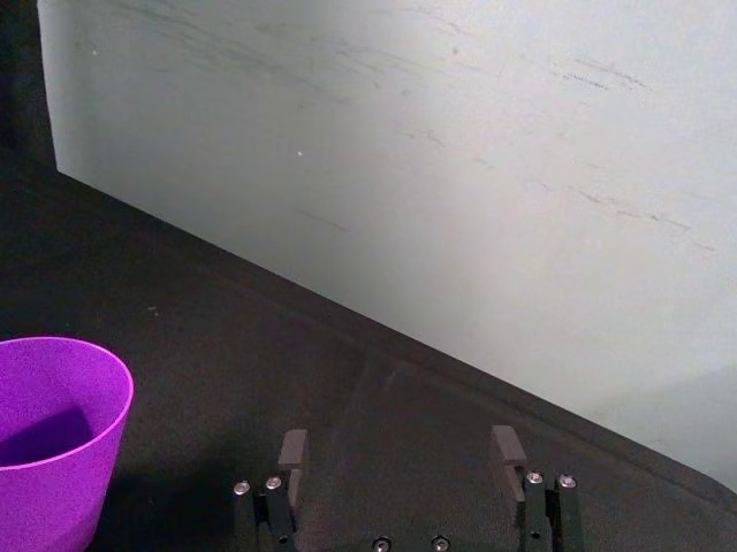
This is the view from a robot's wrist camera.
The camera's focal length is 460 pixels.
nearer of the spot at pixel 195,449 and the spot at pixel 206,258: The spot at pixel 195,449.
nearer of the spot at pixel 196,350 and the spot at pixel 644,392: The spot at pixel 196,350.
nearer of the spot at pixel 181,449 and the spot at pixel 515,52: The spot at pixel 181,449.
